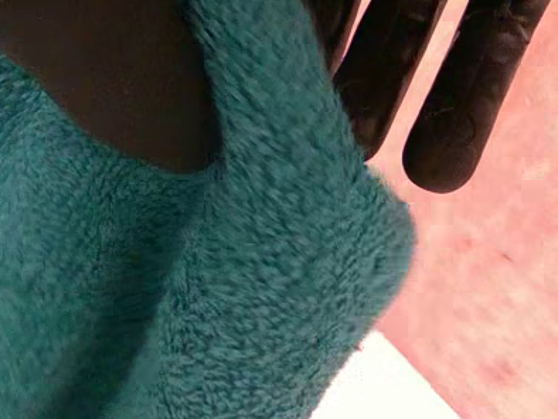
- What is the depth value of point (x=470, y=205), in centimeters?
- It's roughly 61.5 centimeters from the lens.
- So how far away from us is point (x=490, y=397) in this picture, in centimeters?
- 60.8 centimeters or so.
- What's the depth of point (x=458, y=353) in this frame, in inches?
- It's roughly 24.7 inches from the lens.
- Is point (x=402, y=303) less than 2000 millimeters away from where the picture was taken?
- yes
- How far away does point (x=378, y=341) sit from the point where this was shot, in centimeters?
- I'd say 65.7 centimeters.
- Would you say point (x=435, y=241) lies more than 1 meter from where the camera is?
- no
